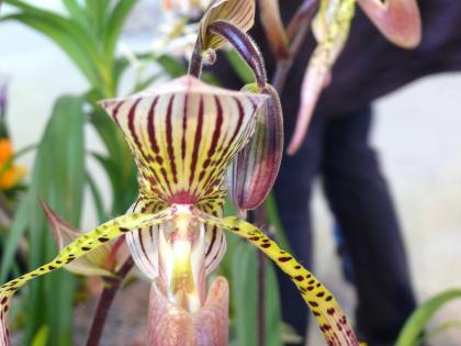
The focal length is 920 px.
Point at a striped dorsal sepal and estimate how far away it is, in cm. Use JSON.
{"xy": [184, 135], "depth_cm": 34.8}
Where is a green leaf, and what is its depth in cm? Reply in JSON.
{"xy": [68, 204], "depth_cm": 53.2}
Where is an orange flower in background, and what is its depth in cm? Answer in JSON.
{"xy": [0, 162], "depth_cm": 73.4}
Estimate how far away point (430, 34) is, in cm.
62.8
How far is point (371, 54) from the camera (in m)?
0.635
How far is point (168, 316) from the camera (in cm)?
35.9
